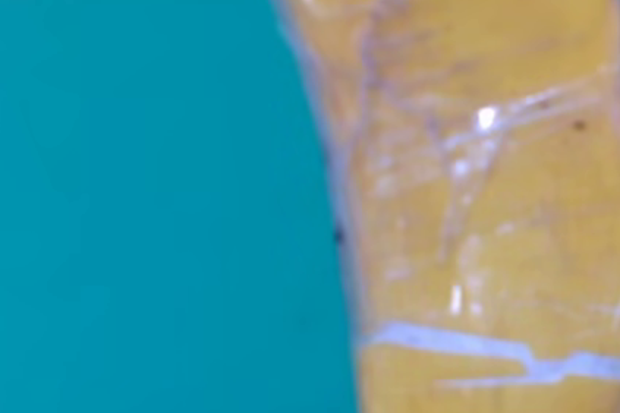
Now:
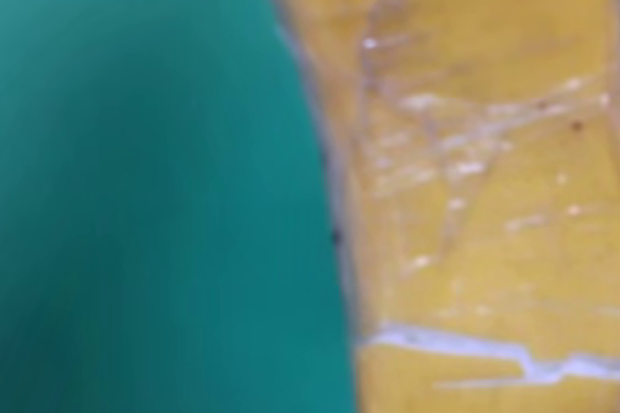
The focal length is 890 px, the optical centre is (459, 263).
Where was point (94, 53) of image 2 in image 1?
out of view
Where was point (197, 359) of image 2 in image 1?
[37, 359]
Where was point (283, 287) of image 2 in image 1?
[82, 256]
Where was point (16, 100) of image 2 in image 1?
out of view
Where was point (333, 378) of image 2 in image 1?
[178, 327]
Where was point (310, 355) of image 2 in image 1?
[143, 313]
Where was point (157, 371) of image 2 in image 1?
[7, 384]
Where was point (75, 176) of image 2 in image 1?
out of view
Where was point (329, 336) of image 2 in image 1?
[152, 287]
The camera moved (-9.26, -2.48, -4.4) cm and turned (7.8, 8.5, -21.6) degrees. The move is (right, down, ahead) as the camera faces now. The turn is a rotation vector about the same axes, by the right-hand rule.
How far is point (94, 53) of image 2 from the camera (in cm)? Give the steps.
Match in image 1: out of view, so can't triangulate
Estimated depth ~ 28.7 cm
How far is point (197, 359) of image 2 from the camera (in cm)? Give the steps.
Match in image 1: (37, 359)
Lens distortion: small
Without the rotation = (37, 359) rotated by (-7.8, -8.5, 21.6) degrees = (-173, 288)
Parallax in x = -173 - 197 = -370 px
Pixels from centre = -173 - 459 = -632 px
Depth = (focal length * move right - pixels from centre * move ahead) / parallax = (890 * (-9.26) - (-632) * (-4.4)) / (-370) = (-8241.4 - 2780.8) / (-370) = -11022.2 / (-370) = 29.8 cm
